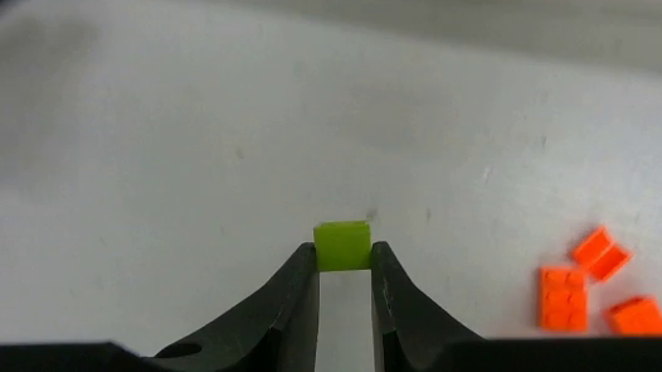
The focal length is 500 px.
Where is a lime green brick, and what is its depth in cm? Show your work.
Position in the image: (344, 245)
Opposite edges: (316, 247), (370, 244)
Span in pixels = sqrt((370 - 316)^2 + (247 - 244)^2) = 54 px
True span: about 1.5 cm
Depth = focal length * true span / span in pixels = 500 * 1.5 / 54 = 13.9 cm
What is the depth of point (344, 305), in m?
0.216
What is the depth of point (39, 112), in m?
0.263
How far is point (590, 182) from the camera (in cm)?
20.4
